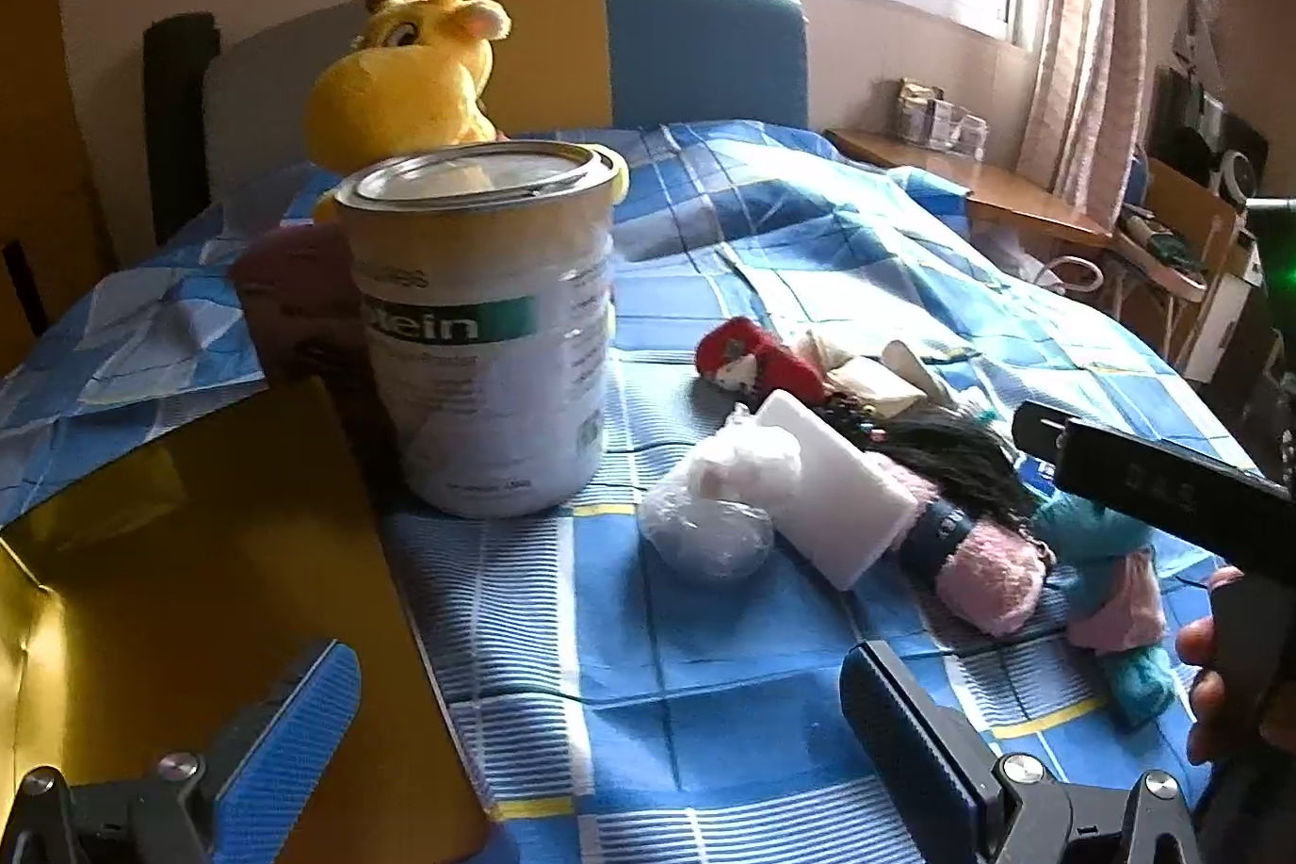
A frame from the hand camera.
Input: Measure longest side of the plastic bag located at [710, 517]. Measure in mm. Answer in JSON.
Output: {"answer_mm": 83}
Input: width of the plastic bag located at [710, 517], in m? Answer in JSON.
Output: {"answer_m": 0.056}
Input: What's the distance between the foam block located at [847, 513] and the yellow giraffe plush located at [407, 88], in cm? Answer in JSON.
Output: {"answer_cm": 30.4}
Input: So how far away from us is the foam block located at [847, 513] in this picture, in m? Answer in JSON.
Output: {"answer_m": 0.252}
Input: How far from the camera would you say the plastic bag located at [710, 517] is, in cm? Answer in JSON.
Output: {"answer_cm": 24.8}
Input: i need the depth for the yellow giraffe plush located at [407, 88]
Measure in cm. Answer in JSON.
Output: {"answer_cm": 23.8}
